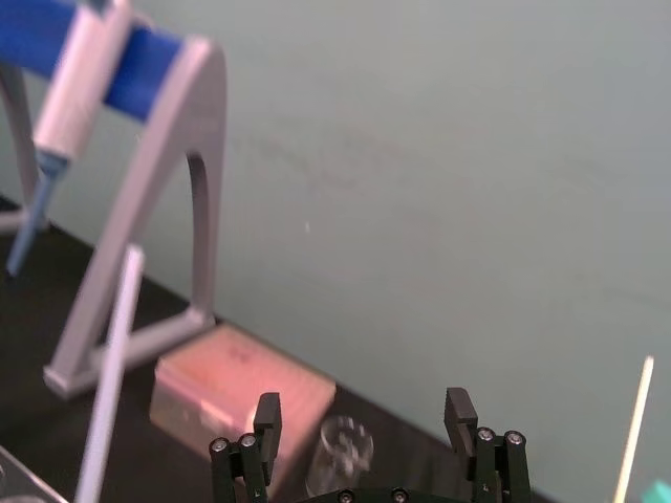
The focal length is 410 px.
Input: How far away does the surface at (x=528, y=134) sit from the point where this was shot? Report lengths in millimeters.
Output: 572
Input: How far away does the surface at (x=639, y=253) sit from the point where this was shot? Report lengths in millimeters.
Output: 551
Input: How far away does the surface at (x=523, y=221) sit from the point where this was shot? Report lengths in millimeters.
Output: 594
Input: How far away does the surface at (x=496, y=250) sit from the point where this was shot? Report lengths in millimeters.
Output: 615
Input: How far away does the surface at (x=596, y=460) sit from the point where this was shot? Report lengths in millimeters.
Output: 619
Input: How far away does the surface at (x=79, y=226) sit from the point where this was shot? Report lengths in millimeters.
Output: 914
